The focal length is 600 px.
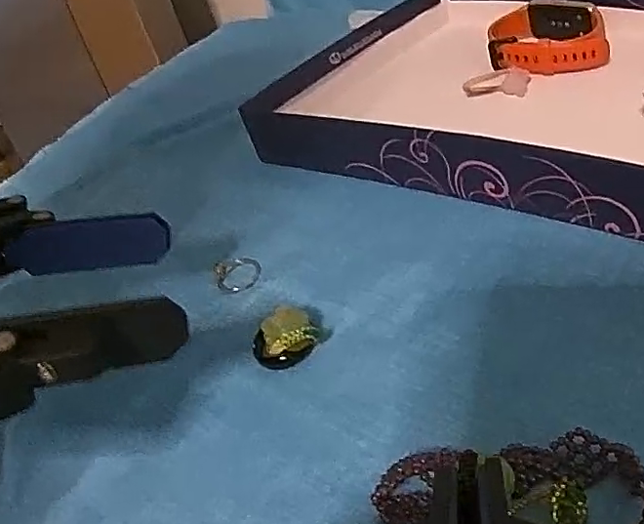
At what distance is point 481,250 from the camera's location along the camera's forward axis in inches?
7.99

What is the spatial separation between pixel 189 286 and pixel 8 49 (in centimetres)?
92.6

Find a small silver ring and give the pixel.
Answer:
(236, 272)

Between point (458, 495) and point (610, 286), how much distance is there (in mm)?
99

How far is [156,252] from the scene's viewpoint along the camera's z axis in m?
0.209

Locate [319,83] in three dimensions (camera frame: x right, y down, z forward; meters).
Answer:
(-0.004, -0.100, 0.327)

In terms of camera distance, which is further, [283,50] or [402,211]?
[283,50]

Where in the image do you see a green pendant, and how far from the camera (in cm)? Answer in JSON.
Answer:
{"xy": [561, 504], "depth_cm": 11.8}

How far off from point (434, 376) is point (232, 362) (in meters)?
0.073

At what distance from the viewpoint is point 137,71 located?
0.680 meters

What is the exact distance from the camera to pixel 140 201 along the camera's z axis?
33.1cm

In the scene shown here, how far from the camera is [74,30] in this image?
0.716m

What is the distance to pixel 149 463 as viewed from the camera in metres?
0.183

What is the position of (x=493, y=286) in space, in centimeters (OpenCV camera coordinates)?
(5.5, 0.8, 18.7)

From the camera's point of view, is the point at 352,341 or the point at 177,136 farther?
the point at 177,136

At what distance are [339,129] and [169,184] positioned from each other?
0.124m

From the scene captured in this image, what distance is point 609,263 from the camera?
0.177 meters

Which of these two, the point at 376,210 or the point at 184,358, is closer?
the point at 184,358

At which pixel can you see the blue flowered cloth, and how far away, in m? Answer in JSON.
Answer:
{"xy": [283, 519], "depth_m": 0.151}

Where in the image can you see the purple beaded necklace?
[595, 463]

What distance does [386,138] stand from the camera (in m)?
0.234
